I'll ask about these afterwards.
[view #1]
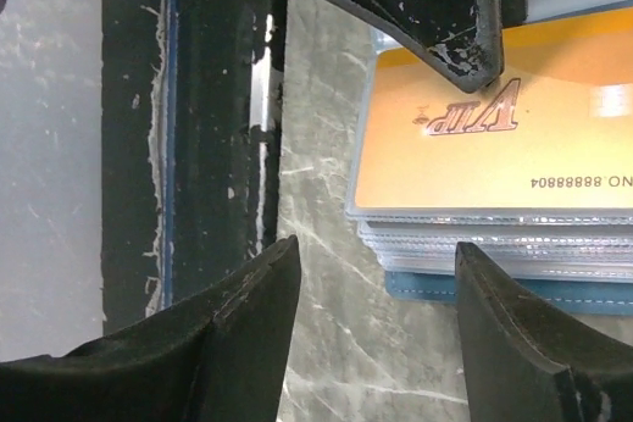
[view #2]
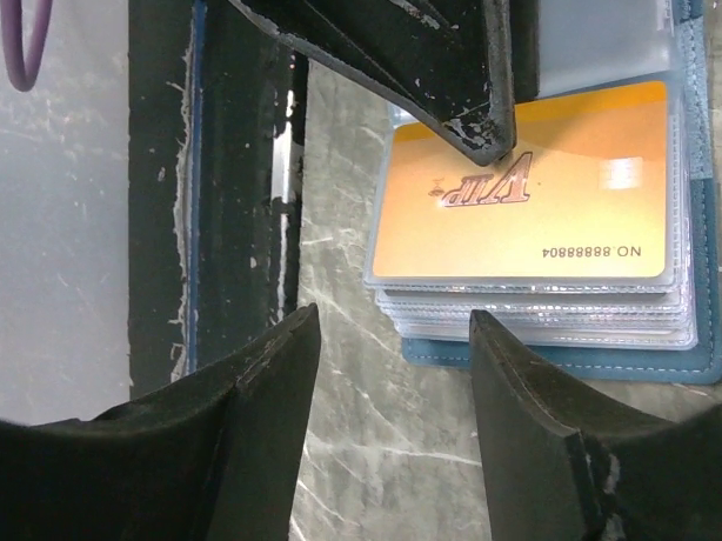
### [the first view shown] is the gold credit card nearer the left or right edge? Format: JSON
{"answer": "right"}

